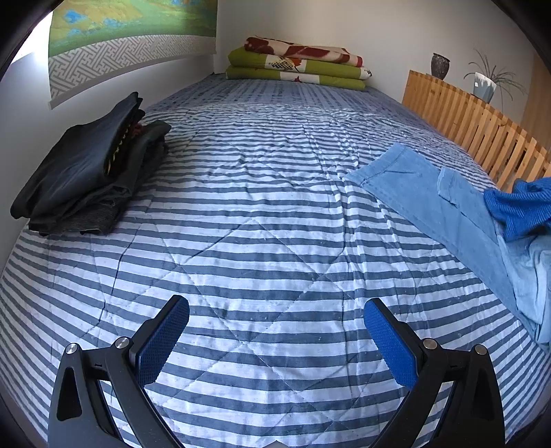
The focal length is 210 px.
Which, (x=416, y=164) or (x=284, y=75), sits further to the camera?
(x=284, y=75)

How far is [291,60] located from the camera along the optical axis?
3.076 ft

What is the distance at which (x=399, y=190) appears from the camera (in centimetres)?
30.5

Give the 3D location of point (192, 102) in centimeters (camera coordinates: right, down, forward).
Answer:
(-32.6, -50.4, 65.2)

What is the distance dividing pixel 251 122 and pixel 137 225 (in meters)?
0.370

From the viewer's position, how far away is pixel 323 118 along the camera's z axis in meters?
0.502

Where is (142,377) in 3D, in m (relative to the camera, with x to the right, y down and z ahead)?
(-0.049, 0.052, 0.052)

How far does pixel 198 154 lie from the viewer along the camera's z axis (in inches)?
13.81

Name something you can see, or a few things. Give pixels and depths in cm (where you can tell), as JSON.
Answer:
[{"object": "wooden slatted rail", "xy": [482, 131]}, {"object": "light blue cloth", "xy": [424, 193], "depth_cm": 30.6}]

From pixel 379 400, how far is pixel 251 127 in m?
0.521

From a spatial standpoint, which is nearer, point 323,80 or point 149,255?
point 149,255

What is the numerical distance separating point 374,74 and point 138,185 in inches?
71.55

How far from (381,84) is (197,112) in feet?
5.015

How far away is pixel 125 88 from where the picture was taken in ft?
1.558

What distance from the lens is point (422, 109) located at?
85.8 centimetres

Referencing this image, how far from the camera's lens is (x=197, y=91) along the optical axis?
2.689ft

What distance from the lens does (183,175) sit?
307mm

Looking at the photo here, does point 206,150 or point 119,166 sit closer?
point 119,166
